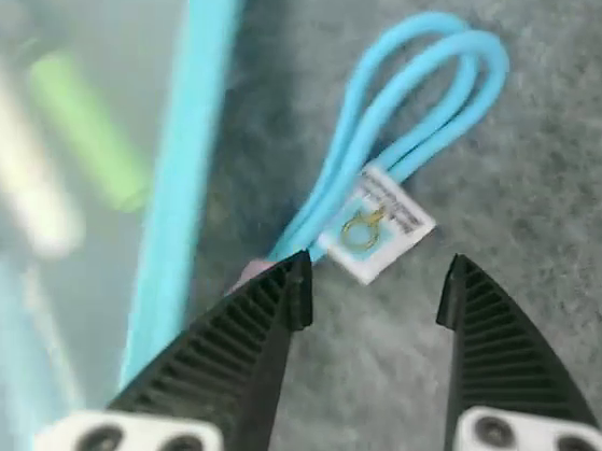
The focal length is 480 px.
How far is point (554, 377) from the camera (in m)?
0.09
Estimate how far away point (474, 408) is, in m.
0.08
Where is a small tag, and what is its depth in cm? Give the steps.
Location: (379, 224)
Endpoints: (338, 261), (404, 192)
Apparent span = √((404 - 338)² + (261 - 192)²) = 95 px
Physical span ≈ 3.1 cm
Depth = focal length × physical span / apparent span = 480 × 3.1 / 95 = 15.7 cm
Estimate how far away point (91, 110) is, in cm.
16.6
